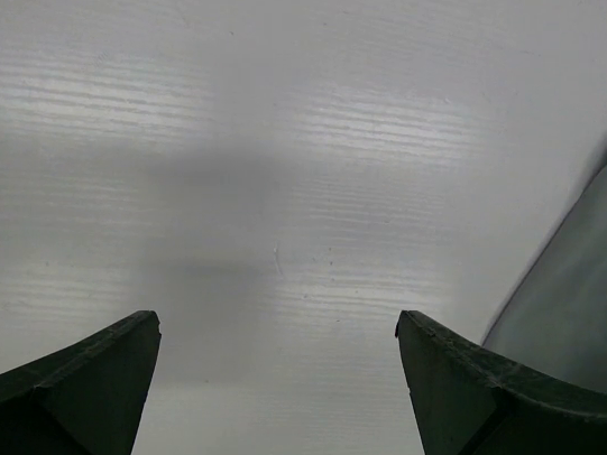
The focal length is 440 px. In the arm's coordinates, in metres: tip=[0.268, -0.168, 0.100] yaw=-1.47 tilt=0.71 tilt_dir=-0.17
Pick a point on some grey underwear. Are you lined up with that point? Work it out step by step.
Grey underwear: at (595, 288)
Going straight down, the gripper lands at: (245, 267)
Gap right in the image ≈ 0.231 m
Gap up in the image ≈ -0.026 m
Image right, in the arm's axes = (cos(yaw), sin(yaw)) = (cos(-1.47), sin(-1.47)) = (0.101, -0.995)
Image up, in the arm's axes = (-sin(yaw), cos(yaw)) = (0.995, 0.101)
Move = gap right × image right + gap up × image up = 0.231 × (0.101, -0.995) + (-0.026) × (0.995, 0.101) = (-0.003, -0.232) m
New position = tip + move = (0.268, -0.168) + (-0.003, -0.232) = (0.265, -0.400) m
Distance to move = √((-0.003)² + (-0.232)²) = 0.232 m
Lined up (within 0.02 m)? 0.232 ≥ 0.02, so no
